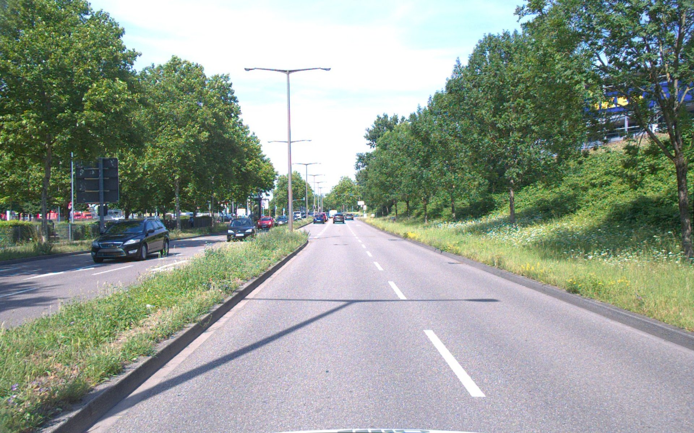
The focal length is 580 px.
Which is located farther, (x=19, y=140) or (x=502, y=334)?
(x=19, y=140)

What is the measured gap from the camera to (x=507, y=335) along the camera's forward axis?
772cm

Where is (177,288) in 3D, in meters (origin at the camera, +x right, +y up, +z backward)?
(-2.97, -1.22, -9.87)

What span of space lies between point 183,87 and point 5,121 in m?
26.0

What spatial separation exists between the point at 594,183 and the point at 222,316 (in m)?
29.3

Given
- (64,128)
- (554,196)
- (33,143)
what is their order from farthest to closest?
(554,196) → (33,143) → (64,128)

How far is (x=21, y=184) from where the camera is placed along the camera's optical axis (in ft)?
162

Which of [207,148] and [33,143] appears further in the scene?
[207,148]

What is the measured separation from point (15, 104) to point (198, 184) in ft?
112

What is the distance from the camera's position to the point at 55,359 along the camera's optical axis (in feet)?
17.0

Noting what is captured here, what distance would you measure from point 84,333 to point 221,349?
1471mm

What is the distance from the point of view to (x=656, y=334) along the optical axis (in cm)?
779

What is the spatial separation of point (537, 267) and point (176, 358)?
381 inches

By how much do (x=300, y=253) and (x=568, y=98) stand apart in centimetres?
1354

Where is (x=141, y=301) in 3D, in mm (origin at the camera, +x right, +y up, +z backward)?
(-3077, -1234, -8506)

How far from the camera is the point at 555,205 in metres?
34.3

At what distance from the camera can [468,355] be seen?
6.52 m

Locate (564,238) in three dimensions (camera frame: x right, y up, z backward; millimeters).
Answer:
(7595, -868, -20979)

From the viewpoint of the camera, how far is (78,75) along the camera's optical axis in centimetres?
2606

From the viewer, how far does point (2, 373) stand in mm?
4354

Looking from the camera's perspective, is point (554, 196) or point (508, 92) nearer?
point (508, 92)

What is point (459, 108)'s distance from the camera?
2894 centimetres

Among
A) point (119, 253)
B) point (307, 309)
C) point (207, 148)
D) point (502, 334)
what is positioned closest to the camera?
point (502, 334)
